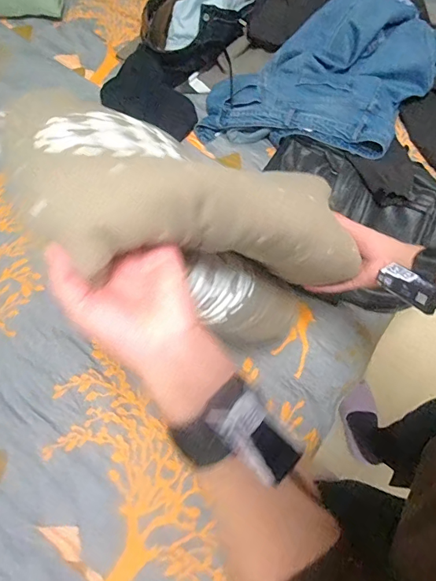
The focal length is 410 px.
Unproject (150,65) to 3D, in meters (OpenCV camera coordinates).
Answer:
(-0.181, -0.604, 1.034)

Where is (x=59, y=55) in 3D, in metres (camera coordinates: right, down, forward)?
(-0.457, -0.681, 1.117)

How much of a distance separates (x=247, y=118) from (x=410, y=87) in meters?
0.401

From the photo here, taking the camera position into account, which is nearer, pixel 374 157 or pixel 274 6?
pixel 374 157

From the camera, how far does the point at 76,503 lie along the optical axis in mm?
870

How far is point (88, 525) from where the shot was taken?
85.9cm

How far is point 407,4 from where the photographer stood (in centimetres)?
92.8

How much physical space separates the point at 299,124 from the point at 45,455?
892mm

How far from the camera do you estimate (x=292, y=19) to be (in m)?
1.018

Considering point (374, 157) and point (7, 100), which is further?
point (7, 100)

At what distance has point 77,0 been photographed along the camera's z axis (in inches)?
45.29

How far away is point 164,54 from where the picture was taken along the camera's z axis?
1.012 m

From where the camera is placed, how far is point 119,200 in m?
0.298

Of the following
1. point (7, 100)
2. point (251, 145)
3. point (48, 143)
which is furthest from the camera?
point (7, 100)

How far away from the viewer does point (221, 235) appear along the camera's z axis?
366 millimetres

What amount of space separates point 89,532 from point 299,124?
94.5 centimetres

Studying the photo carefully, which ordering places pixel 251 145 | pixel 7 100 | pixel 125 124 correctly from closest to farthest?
pixel 125 124
pixel 251 145
pixel 7 100

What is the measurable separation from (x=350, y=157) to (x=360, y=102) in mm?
135

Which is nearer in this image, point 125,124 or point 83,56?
point 125,124

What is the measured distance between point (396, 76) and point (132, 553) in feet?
3.767

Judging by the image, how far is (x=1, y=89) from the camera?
1117 millimetres

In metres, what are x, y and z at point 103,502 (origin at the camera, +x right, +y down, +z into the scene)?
(-0.217, 0.394, 0.867)

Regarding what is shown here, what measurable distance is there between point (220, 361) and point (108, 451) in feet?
2.189
